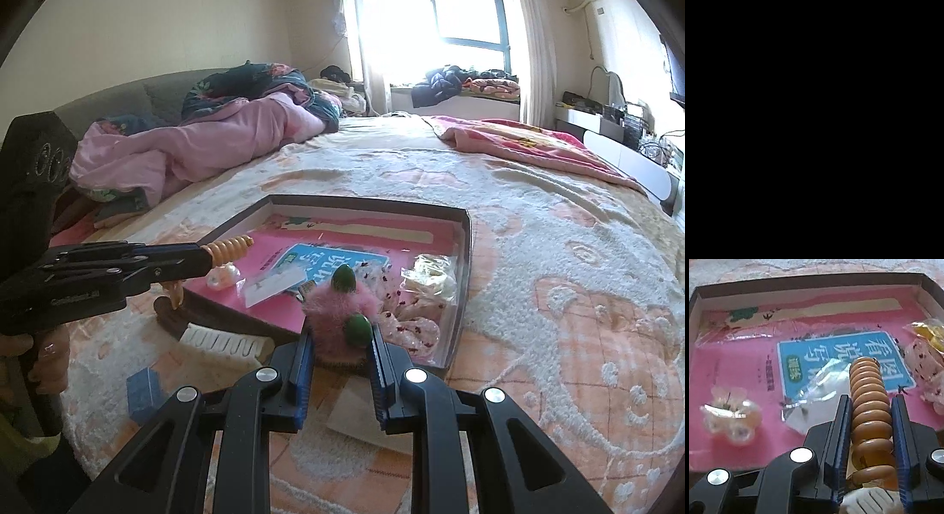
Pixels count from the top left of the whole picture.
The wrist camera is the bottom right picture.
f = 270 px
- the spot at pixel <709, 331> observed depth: 0.294 m
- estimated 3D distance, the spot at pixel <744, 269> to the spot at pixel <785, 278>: 0.130 m
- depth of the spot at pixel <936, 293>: 0.308 m
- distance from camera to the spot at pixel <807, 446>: 0.095 m
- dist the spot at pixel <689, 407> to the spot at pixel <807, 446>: 0.173 m
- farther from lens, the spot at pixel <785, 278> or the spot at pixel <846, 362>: the spot at pixel <785, 278>
